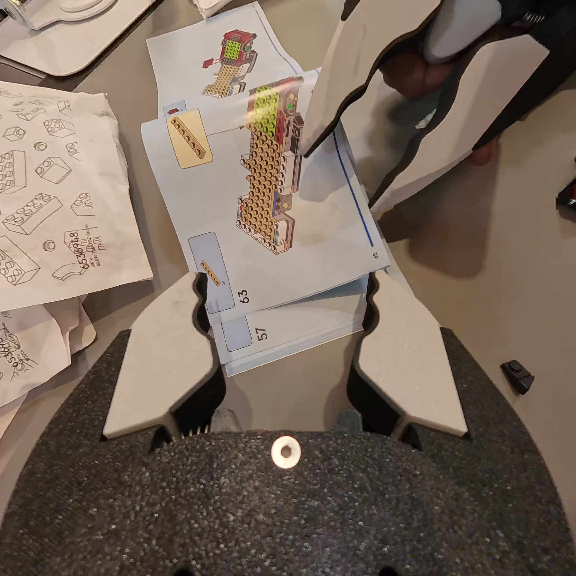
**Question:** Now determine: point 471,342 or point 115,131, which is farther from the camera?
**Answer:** Point 115,131

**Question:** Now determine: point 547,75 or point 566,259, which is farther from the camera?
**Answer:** Point 566,259

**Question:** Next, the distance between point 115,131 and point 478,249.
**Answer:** 0.285 metres

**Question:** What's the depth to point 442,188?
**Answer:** 0.178 metres

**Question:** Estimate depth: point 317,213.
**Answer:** 0.162 metres

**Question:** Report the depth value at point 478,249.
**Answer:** 0.162 metres

